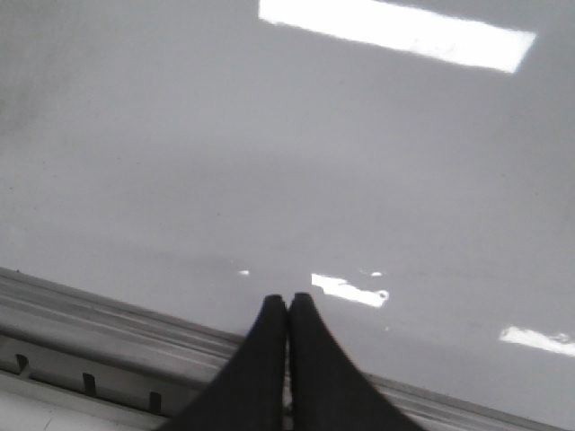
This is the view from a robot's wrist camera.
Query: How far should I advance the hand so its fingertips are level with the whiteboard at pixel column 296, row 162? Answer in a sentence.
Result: Counting only the direction the gripper points, the whiteboard at pixel column 296, row 162 is ahead of the jaw tips by 3.2 in.
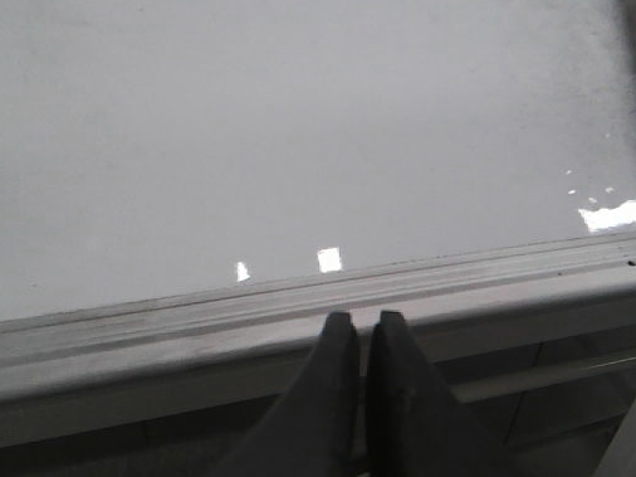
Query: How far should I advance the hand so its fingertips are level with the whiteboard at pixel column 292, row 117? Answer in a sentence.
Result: Counting only the direction the gripper points, the whiteboard at pixel column 292, row 117 is ahead of the jaw tips by 3.1 in.
